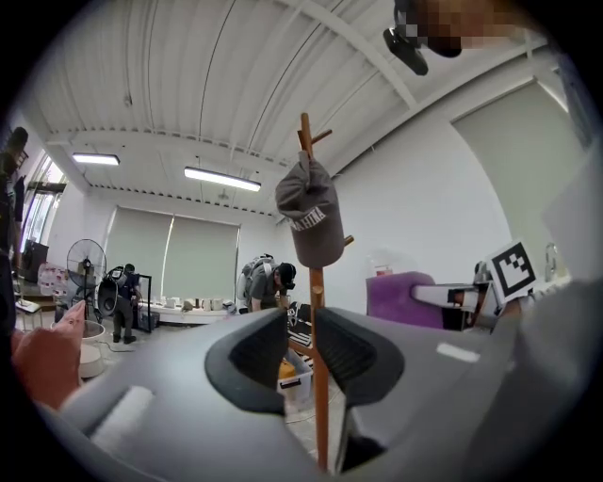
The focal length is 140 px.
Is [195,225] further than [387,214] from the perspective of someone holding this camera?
Yes

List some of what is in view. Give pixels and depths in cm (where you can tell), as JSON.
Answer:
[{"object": "cap", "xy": [310, 221], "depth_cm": 24.3}, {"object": "pole", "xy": [320, 395]}]

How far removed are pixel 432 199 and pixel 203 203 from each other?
4219 millimetres

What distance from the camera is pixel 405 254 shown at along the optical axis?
4.069 feet

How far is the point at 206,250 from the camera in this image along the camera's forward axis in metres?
2.969

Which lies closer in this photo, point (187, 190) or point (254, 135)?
point (254, 135)

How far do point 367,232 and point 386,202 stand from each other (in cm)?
41.2

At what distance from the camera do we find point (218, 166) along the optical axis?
1.950m

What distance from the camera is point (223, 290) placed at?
2.960 metres

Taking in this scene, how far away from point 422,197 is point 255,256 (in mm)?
3477

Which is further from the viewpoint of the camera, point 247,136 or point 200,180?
point 200,180

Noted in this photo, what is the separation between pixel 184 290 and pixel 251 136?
3288mm

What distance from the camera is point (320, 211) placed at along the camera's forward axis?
249 millimetres

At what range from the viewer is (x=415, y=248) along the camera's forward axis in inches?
46.11

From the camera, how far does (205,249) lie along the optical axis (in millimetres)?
2965

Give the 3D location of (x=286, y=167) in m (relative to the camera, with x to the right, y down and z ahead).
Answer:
(-0.292, -1.186, 2.190)

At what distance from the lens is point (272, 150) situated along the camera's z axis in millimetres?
1851

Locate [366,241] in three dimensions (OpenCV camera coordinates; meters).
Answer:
(0.757, 0.033, 1.646)
